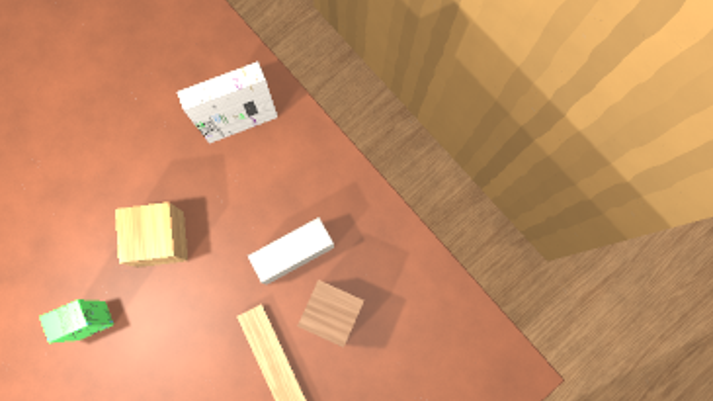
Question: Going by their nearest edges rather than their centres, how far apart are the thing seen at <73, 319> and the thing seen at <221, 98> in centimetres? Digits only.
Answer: 23

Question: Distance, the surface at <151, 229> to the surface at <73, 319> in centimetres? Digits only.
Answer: 13

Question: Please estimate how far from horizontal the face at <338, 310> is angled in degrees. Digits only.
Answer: 0

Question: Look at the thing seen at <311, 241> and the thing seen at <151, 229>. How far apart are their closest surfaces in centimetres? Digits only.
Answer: 8

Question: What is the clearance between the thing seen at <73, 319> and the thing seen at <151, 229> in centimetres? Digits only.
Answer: 6

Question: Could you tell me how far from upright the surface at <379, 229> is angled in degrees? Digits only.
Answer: 90

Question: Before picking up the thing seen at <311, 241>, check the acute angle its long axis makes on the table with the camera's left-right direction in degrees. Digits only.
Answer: 29

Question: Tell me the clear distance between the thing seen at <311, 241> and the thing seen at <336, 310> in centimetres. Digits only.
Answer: 3

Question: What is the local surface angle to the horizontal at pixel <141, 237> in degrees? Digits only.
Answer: 0

